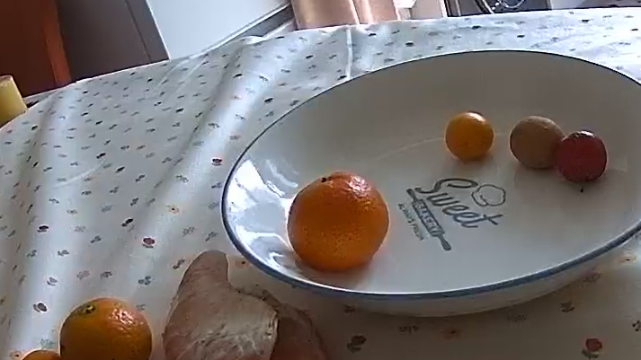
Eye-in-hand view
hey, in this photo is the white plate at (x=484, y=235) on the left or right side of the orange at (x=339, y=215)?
right

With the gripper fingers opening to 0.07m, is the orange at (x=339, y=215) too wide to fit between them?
no

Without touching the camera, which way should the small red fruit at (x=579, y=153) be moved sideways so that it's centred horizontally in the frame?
left

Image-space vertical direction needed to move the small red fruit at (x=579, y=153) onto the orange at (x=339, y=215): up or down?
down

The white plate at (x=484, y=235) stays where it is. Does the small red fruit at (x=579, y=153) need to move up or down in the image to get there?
down

